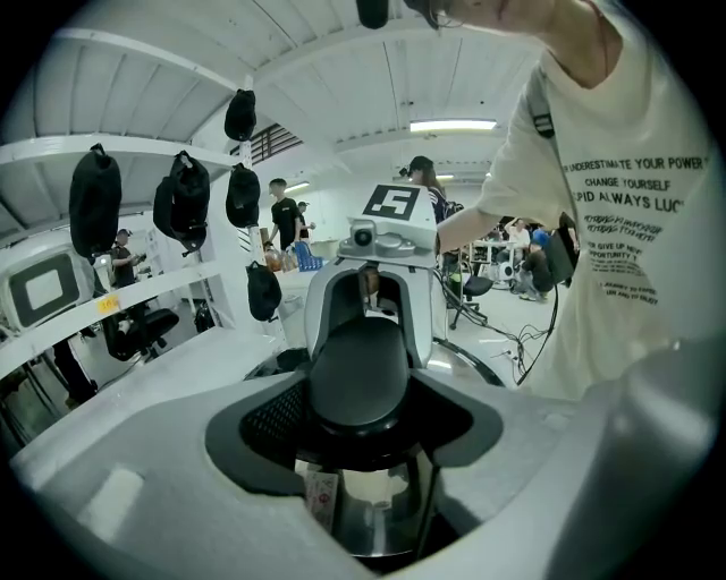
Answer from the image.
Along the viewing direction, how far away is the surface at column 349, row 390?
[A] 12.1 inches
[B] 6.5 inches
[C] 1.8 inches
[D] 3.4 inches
D
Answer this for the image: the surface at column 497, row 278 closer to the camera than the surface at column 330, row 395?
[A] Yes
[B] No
B
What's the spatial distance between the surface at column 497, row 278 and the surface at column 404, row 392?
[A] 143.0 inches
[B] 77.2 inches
A
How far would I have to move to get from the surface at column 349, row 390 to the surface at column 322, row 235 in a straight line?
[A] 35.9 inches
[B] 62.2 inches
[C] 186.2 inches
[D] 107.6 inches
C
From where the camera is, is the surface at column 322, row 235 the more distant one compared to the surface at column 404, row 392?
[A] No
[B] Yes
B
